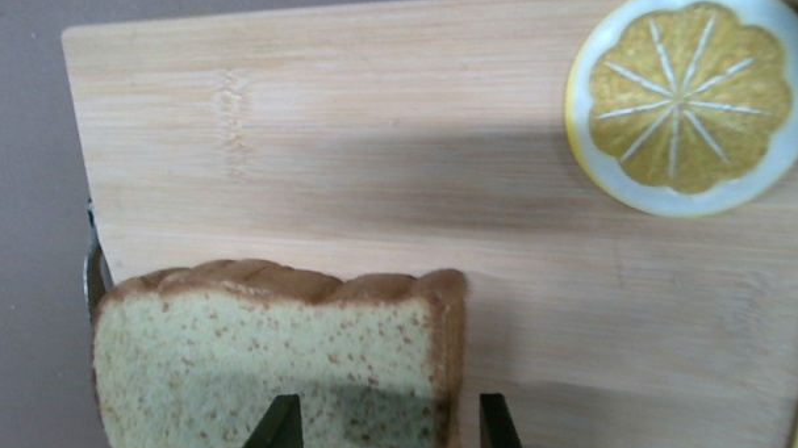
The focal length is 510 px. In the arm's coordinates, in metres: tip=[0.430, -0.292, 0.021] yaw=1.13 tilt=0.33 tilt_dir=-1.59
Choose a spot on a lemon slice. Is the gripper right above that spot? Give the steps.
Lemon slice: pixel (692, 95)
Where the gripper would land: (390, 415)
Gap right in the image ≈ 0.080 m
Gap up in the image ≈ 0.098 m
Image right, in the arm's axes = (cos(yaw), sin(yaw)) = (cos(1.13), sin(1.13)) = (0.427, 0.904)
Image up, in the arm's axes = (-sin(yaw), cos(yaw)) = (-0.904, 0.427)
Move = gap right × image right + gap up × image up = 0.080 × (0.427, 0.904) + 0.098 × (-0.904, 0.427) = (-0.054, 0.114) m
New position = tip + move = (0.430, -0.292) + (-0.054, 0.114) = (0.376, -0.178) m
Distance to move = √((-0.054)² + 0.114²) = 0.126 m
Lined up (within 0.02 m)? 0.126 ≥ 0.02, so no
